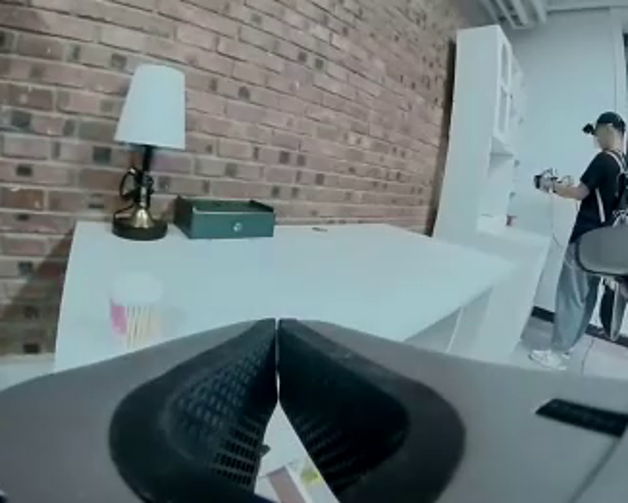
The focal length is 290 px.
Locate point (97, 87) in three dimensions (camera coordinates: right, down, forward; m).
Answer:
(-0.529, -0.376, 0.514)

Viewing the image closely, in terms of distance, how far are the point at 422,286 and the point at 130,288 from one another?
602mm

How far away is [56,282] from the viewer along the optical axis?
0.610 meters

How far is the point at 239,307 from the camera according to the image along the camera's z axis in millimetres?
446

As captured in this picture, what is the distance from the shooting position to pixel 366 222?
4.654ft

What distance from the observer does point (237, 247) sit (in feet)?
2.316

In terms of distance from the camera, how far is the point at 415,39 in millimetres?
1301

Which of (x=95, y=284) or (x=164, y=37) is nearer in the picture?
(x=95, y=284)

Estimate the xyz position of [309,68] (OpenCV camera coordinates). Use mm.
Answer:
(-4, -654, 912)

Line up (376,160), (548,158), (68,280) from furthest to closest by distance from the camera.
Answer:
(548,158), (376,160), (68,280)

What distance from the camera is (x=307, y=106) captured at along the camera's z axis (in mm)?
964

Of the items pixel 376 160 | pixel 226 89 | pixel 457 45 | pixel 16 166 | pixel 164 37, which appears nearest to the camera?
pixel 16 166

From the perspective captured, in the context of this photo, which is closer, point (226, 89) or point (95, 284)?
point (95, 284)

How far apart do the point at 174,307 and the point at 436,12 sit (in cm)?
209.3

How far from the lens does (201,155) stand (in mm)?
766

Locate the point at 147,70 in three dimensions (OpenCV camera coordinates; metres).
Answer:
(-0.365, -0.384, 0.488)

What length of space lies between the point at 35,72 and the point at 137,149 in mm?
324

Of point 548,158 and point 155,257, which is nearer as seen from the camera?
point 155,257

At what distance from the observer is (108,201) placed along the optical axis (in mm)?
638

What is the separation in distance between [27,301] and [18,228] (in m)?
0.201

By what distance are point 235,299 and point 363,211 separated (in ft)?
3.317

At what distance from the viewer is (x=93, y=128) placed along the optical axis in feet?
1.793

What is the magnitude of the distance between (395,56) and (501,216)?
5.251 feet
